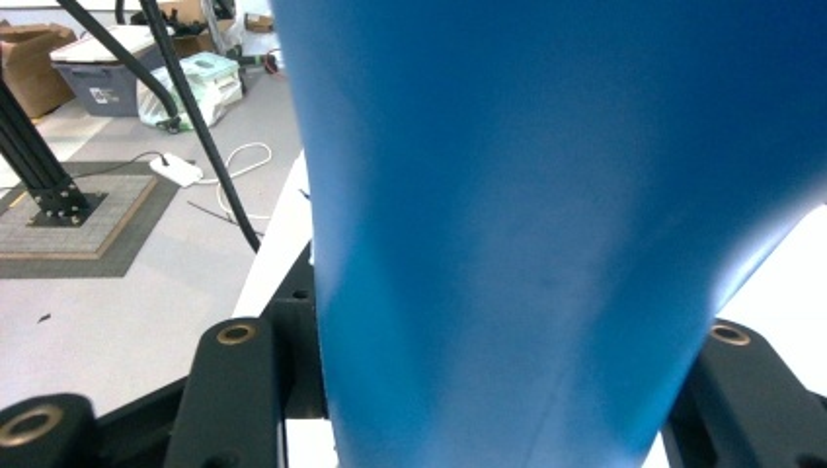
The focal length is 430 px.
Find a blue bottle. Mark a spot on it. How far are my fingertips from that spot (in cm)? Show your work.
Where the fingertips would meet: pixel (446, 258), depth: about 11.2 cm
Blue bottle: pixel (527, 213), depth: about 4.5 cm
Ahead = object depth - fingertip depth = 4.5 - 11.2 = -6.7 cm
Right of the fingertips: about 0.3 cm
Down from the fingertips: about -0.9 cm
Distance = sqrt(ahead^2 + right^2 + down^2) = sqrt((-6.7)^2 + 0.3^2 + (-0.9)^2) = 6.8 cm
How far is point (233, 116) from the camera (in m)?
1.986
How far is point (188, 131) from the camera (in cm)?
189.0
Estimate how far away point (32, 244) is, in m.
1.364
